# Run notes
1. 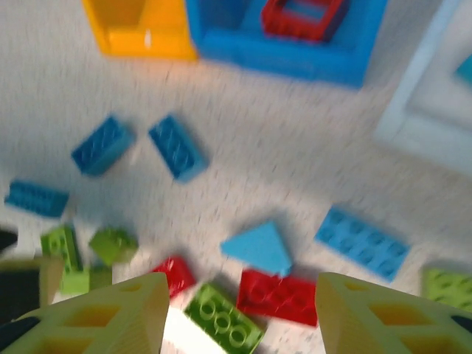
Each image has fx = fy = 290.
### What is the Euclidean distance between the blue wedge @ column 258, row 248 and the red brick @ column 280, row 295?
about 4 cm

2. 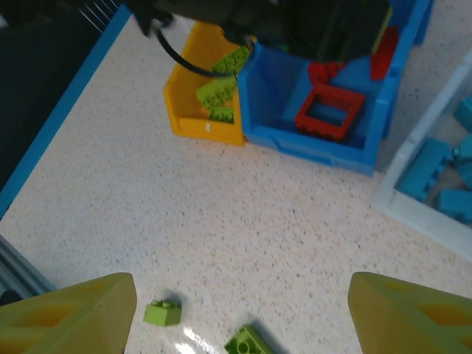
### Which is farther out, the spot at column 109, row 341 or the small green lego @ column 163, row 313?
the small green lego @ column 163, row 313

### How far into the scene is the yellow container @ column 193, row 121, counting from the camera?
about 40 cm

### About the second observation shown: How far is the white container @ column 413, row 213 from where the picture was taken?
about 27 cm

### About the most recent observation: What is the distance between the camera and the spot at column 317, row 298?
about 31 cm

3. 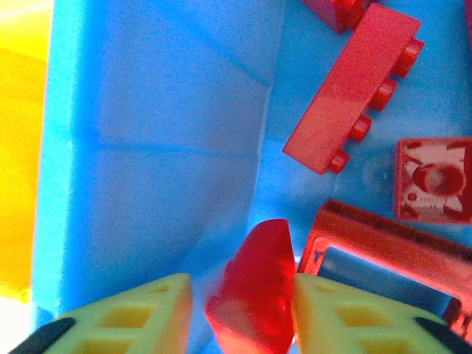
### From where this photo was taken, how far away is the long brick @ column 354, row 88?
about 11 cm

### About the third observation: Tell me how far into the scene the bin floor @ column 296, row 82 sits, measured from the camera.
about 15 cm

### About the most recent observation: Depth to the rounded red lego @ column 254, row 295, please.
about 10 cm

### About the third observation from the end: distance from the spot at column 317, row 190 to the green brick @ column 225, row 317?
about 13 cm

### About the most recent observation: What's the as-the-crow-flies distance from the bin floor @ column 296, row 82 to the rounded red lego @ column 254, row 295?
about 10 cm

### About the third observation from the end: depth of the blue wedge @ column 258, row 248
about 23 cm

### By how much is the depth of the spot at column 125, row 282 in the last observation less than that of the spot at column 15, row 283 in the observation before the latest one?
40 cm

